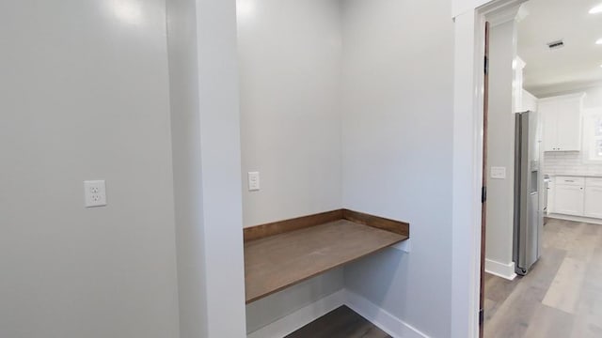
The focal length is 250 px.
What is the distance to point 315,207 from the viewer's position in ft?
6.99

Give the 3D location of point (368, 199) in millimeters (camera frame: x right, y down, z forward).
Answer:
(550, 250, 2068)

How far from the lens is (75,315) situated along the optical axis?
1.18 m

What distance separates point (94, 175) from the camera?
120 cm

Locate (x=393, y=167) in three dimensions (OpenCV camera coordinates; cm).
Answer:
(68, -1, 186)

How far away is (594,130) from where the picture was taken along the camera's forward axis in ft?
16.6

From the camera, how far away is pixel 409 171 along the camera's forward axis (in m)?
1.75

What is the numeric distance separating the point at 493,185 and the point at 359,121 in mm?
1929

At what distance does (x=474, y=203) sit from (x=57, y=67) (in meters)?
2.17

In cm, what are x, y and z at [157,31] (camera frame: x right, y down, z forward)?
(-75, -72, 133)

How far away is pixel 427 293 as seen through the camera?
169 centimetres

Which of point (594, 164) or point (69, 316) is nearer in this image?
point (69, 316)

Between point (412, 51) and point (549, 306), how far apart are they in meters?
2.53

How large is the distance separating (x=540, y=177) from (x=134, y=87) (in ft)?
14.1

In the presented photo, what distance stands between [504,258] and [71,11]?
408 cm

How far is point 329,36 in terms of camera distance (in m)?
2.17

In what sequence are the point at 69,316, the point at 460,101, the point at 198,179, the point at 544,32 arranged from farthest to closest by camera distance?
the point at 544,32, the point at 460,101, the point at 69,316, the point at 198,179

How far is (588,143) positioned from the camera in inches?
201

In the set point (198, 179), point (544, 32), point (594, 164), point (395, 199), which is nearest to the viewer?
point (198, 179)

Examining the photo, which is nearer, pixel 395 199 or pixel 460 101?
pixel 460 101

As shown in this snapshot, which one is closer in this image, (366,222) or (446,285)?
(446,285)

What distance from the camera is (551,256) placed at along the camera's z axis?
328 cm

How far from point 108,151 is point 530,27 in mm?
4201
